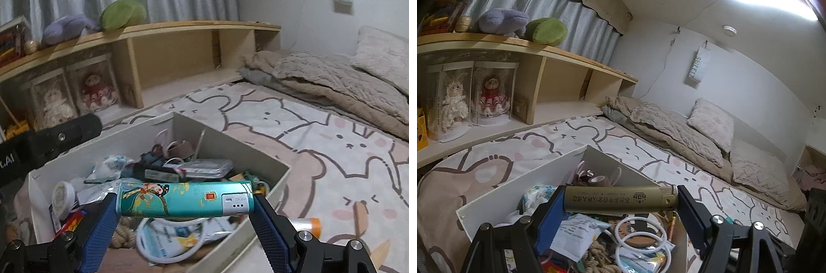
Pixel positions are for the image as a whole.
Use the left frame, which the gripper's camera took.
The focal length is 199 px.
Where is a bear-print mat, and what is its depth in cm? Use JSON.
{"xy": [344, 167], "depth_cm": 36.8}
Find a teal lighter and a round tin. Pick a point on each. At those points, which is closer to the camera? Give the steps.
Teal lighter: at (184, 198), depth ≈ 10.7 cm
Round tin: at (64, 194), depth ≈ 24.1 cm
Depths: 10.7 < 24.1
Answer: teal lighter
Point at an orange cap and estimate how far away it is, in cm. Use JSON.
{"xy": [317, 227], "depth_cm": 22.5}
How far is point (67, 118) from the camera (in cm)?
57.6
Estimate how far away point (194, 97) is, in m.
0.74
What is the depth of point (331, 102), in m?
0.63
